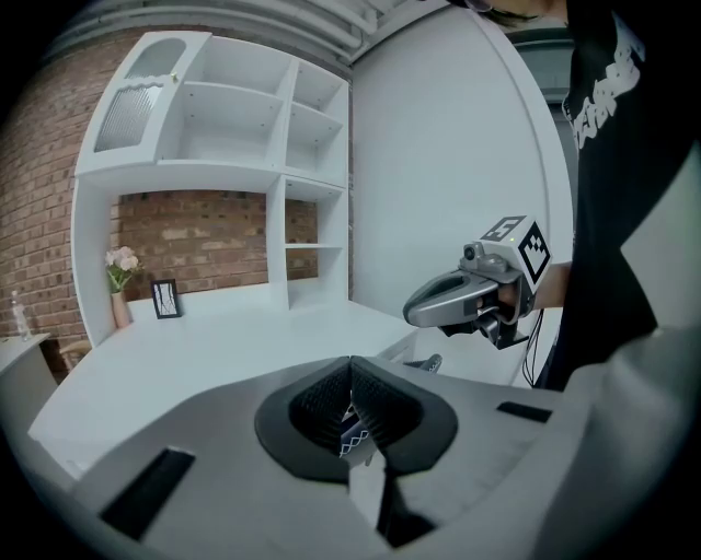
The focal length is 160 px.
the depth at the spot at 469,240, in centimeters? Estimated at 60 centimeters.
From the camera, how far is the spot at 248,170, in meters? 0.44 meters or so.
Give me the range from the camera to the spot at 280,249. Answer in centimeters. Close to 55 centimeters.
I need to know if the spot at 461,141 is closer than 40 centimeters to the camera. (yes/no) no
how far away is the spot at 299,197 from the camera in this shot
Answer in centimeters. Estimated at 75 centimeters.
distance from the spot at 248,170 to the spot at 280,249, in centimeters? approx 30 centimeters
